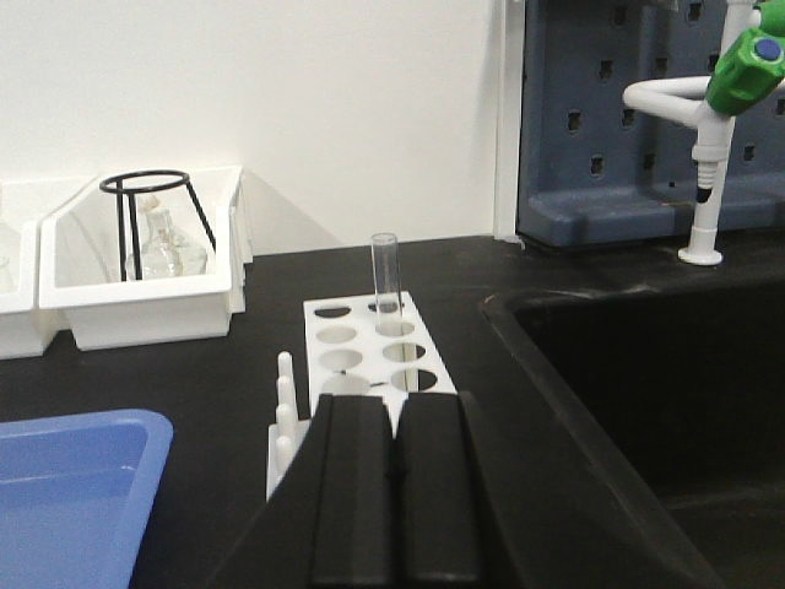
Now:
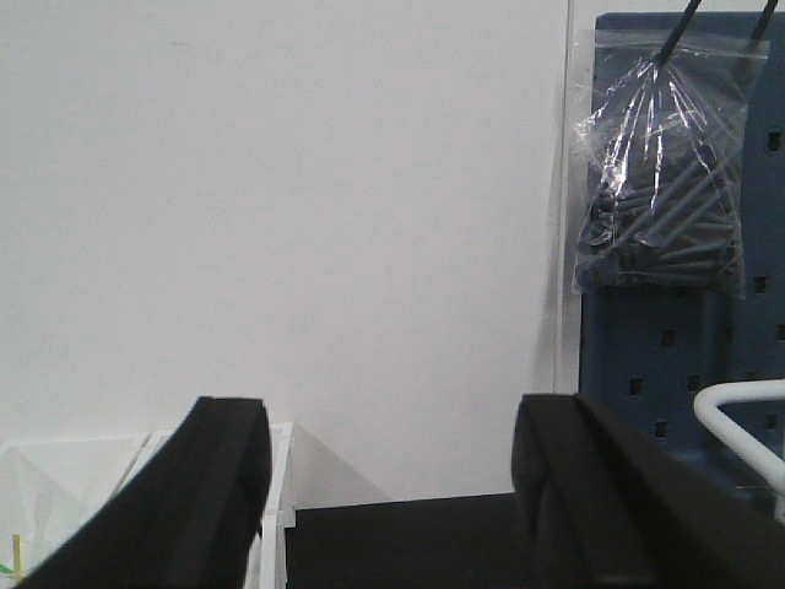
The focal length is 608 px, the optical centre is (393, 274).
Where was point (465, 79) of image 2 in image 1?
out of view
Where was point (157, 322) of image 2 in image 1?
[93, 55]
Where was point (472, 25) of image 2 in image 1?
out of view
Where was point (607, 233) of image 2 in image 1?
out of view
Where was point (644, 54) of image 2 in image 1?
out of view
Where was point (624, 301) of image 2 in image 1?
[565, 28]
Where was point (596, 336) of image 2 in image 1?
[538, 68]
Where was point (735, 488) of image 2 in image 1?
[662, 208]
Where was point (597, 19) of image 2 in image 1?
out of view
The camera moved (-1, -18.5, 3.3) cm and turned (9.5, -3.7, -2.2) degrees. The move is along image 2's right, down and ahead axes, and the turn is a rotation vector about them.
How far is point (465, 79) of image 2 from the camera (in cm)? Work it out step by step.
In image 1: out of view, so can't triangulate
Depth by eye ≈ 65.2 cm
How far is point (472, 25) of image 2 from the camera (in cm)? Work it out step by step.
In image 1: out of view, so can't triangulate
Depth by eye ≈ 64.0 cm
